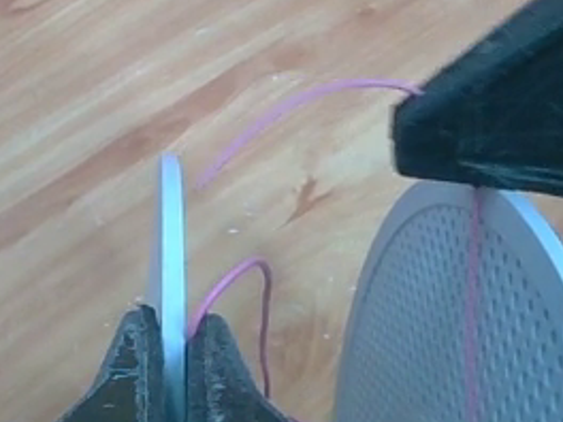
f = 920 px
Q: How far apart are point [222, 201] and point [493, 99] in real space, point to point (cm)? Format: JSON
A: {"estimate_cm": 21.8}
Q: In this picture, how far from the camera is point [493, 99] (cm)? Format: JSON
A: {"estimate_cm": 17.0}
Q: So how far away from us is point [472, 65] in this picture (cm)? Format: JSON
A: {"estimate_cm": 17.2}
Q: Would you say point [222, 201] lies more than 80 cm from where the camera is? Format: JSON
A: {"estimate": false}
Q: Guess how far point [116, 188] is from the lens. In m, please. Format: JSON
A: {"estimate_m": 0.371}
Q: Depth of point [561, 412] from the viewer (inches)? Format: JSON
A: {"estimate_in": 5.9}
